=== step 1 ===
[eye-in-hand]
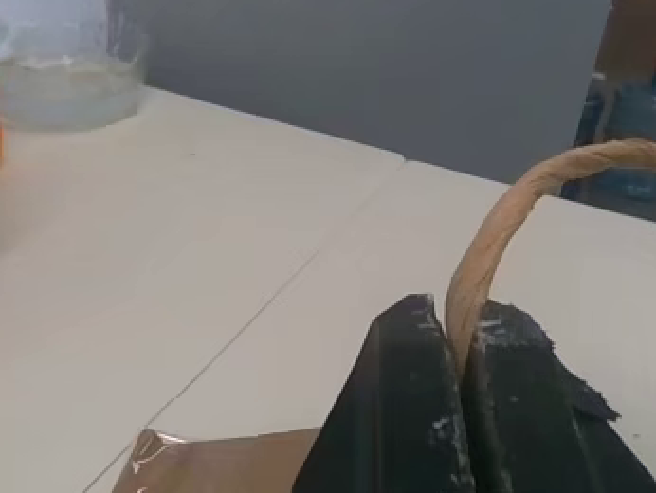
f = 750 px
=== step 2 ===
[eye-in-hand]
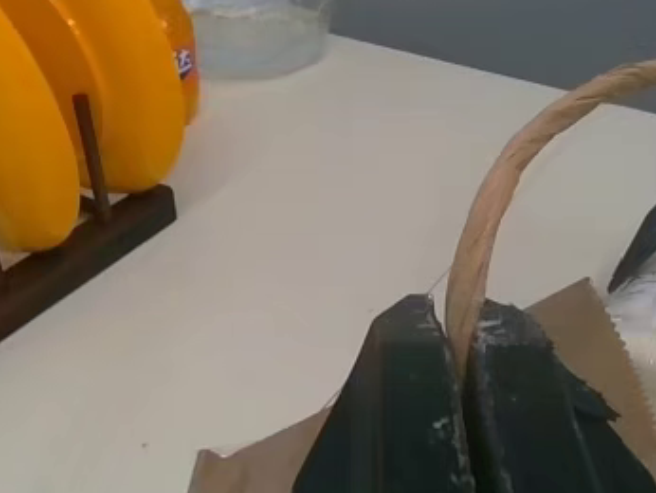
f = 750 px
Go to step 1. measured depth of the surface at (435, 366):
2.8 in
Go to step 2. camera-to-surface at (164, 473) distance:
12.5 in
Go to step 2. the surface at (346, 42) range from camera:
29.4 in
